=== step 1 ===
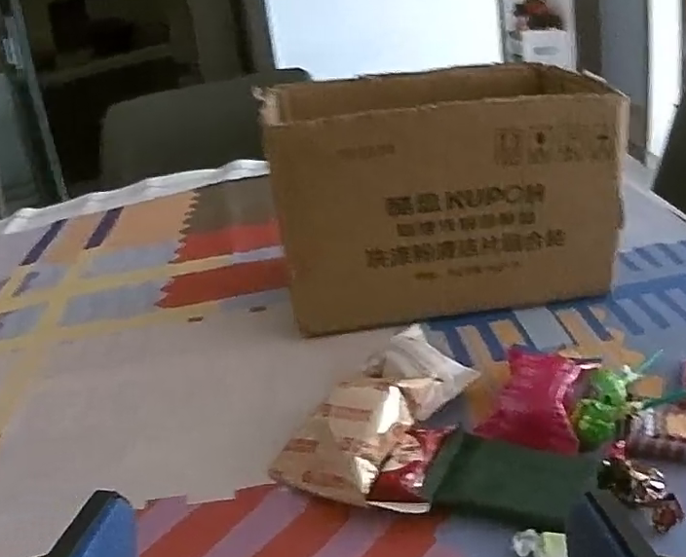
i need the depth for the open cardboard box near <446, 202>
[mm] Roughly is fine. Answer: ~366 mm
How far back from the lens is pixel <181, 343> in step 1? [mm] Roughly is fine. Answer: ~431 mm
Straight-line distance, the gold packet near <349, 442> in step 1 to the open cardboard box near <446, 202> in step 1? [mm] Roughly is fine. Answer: ~167 mm
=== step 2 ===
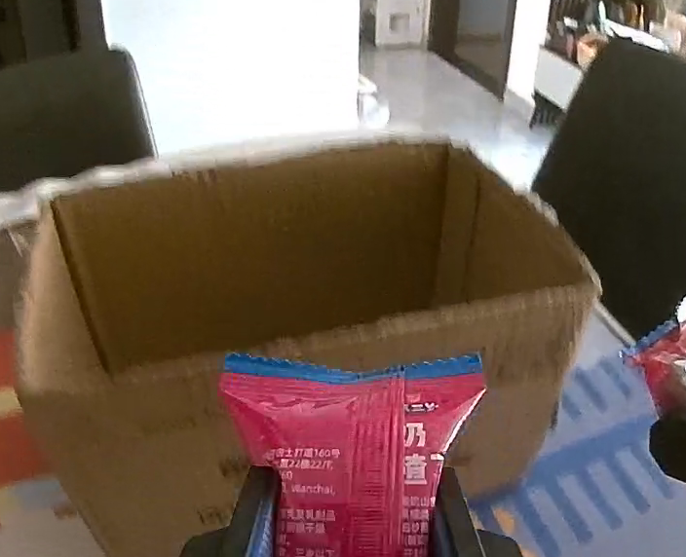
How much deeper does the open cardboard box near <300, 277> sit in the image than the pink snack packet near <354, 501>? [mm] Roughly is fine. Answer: ~259 mm
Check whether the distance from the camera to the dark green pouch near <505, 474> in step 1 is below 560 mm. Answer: Yes
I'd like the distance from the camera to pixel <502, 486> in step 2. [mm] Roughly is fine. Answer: ~312 mm
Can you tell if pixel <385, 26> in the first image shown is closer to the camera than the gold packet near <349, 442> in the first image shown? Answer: No
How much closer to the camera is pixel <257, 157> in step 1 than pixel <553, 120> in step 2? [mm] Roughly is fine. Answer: 1587 mm
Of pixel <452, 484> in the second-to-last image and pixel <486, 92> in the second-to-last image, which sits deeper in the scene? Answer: Pixel <486, 92> in the second-to-last image
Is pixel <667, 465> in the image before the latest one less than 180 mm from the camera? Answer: No
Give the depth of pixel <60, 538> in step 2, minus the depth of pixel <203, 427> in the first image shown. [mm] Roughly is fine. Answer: -56 mm
